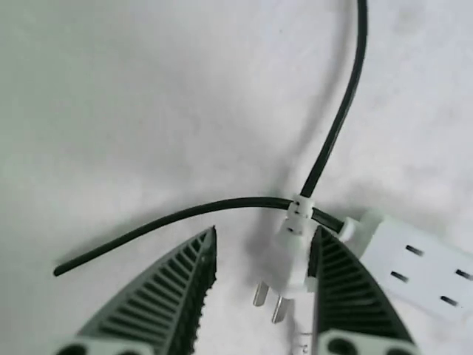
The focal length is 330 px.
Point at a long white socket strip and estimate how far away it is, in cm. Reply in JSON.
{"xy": [426, 271], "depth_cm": 13.1}
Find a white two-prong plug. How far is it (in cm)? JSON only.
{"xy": [284, 259], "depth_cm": 14.0}
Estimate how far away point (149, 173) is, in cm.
14.1
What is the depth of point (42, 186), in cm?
14.1
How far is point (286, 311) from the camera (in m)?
0.155
